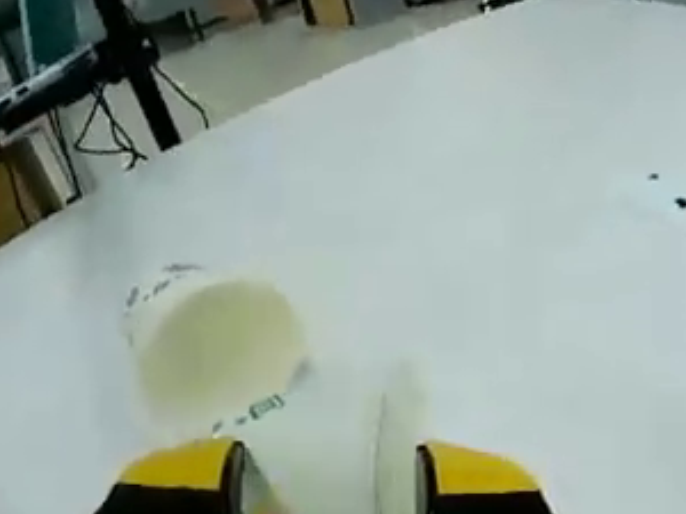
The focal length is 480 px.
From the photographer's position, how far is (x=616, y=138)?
325mm

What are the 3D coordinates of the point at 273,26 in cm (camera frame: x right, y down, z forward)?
(-89.5, -298.4, 569.8)

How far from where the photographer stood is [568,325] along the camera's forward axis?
20.8cm

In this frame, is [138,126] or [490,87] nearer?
[490,87]

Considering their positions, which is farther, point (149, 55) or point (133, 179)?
point (149, 55)

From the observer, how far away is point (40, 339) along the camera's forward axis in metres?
0.31

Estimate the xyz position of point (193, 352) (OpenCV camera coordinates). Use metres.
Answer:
(-0.059, 0.039, 0.182)

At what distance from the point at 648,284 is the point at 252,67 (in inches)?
181.75

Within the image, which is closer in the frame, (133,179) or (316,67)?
(133,179)

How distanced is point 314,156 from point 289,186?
0.05 meters

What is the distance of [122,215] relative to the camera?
445 millimetres

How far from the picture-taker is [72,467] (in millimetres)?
206

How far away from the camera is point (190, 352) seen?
0.18 m

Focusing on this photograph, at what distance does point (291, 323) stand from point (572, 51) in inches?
20.02

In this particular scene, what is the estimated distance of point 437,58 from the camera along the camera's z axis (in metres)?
0.58

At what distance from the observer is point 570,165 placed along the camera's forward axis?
31.1cm

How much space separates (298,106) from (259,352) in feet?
1.39

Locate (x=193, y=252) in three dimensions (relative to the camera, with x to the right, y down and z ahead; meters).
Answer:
(-0.112, -0.002, 0.350)

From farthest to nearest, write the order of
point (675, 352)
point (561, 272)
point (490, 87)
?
point (490, 87), point (561, 272), point (675, 352)

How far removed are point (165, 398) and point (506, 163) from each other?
10.90 inches

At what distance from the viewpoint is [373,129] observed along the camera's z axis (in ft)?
1.47

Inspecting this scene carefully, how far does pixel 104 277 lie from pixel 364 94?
34.8 centimetres

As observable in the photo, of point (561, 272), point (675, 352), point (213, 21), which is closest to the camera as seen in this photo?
point (675, 352)
